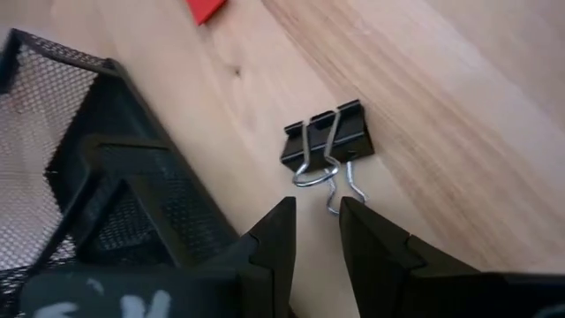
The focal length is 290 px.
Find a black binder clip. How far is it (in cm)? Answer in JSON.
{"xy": [330, 141], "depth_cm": 10.1}
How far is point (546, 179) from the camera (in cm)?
8.4
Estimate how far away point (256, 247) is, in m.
0.07
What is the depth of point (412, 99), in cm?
10.2
